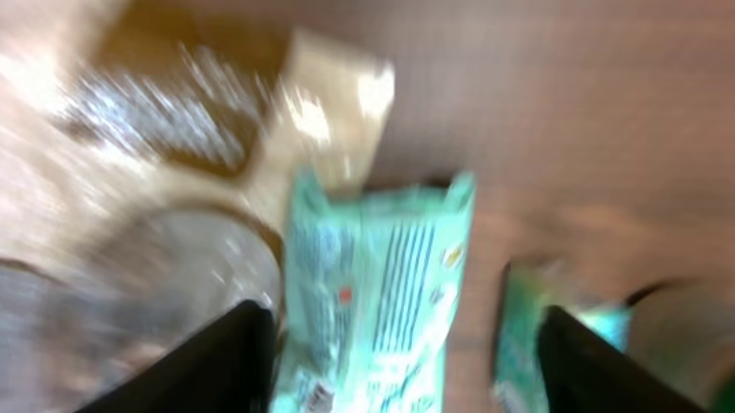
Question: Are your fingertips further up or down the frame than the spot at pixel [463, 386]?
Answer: up

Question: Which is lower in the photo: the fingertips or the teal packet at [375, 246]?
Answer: the fingertips

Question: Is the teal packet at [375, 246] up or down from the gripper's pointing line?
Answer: down

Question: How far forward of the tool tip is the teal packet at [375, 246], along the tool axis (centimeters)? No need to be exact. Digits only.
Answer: 7

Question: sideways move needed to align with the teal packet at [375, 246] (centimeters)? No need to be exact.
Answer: left: 1

